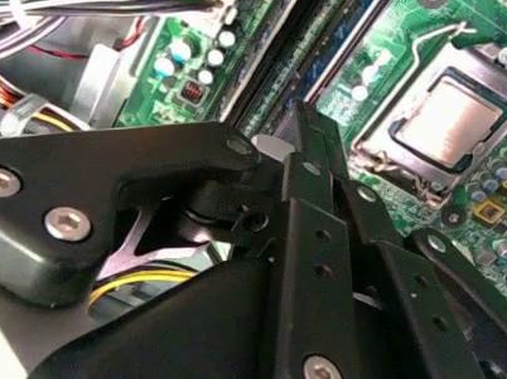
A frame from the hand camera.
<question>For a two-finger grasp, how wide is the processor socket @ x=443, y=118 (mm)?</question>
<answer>Edge to edge, the processor socket @ x=443, y=118 spans 66 mm.</answer>
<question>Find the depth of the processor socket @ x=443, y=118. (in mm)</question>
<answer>Relative to the camera, the processor socket @ x=443, y=118 sits at a depth of 201 mm.</answer>
